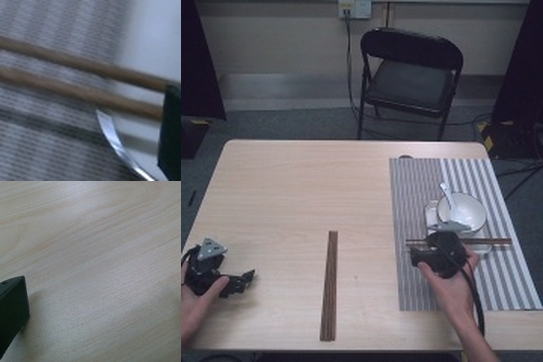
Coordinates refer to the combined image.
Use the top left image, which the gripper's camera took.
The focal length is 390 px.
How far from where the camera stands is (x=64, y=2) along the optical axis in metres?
0.174

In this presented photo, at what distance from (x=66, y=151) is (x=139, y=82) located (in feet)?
0.135

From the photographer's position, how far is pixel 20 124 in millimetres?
147

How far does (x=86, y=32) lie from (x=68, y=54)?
0.013m

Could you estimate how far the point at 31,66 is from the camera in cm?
15.8

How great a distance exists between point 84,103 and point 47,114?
16 mm

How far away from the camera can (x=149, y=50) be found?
0.554 feet

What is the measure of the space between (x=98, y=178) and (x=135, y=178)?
0.045 ft

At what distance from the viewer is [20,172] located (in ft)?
0.456

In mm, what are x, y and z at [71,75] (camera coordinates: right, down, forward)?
(-8, -6, 159)

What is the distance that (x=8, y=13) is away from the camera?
0.167 metres

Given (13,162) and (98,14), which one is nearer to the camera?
(13,162)

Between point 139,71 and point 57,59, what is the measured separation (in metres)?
0.033

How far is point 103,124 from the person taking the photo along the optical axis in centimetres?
15.0

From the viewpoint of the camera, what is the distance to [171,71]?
166 millimetres

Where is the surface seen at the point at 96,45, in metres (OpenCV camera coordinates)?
(0.002, -0.019, 0.167)

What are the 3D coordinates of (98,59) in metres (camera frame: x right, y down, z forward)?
(0.003, -0.013, 0.164)

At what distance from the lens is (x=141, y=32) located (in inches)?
6.77
